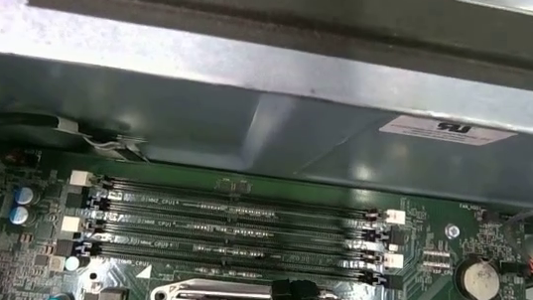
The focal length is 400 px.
A grasp on the round coin battery requires a jaw opening of about 0.9 inches.
